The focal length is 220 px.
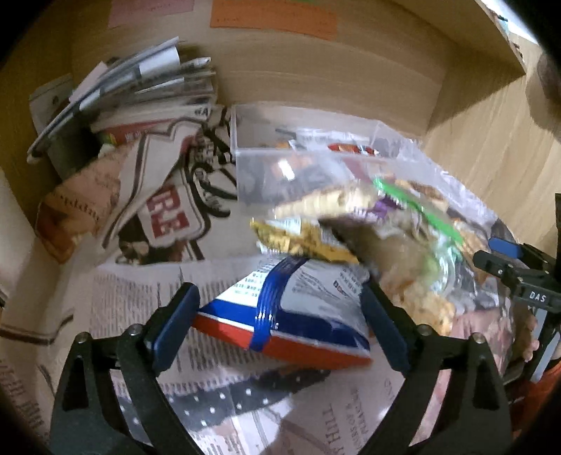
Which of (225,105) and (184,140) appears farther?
(225,105)

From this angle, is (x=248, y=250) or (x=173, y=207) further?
(x=173, y=207)

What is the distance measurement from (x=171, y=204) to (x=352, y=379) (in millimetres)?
226

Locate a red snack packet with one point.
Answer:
(351, 149)

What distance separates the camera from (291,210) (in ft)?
0.514

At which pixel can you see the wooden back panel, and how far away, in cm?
[316, 70], 30.1 cm

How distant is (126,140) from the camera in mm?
208

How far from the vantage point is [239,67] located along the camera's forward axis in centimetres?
27.3

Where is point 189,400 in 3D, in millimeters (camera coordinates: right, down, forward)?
(-54, 103, 88)

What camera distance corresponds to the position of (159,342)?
0.061 m

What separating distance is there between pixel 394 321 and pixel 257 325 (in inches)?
2.28

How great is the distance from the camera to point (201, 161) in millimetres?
258

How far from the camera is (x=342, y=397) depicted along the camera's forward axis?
0.102 meters

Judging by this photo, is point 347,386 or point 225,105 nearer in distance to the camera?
point 347,386

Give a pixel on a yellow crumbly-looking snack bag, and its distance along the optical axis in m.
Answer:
[302,238], 0.127 m

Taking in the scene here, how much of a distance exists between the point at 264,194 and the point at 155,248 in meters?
0.117

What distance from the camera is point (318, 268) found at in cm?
11.6

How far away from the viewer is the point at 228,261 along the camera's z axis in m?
0.172

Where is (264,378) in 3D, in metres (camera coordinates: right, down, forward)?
(-0.010, 0.093, 0.108)

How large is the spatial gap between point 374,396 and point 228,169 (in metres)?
0.280
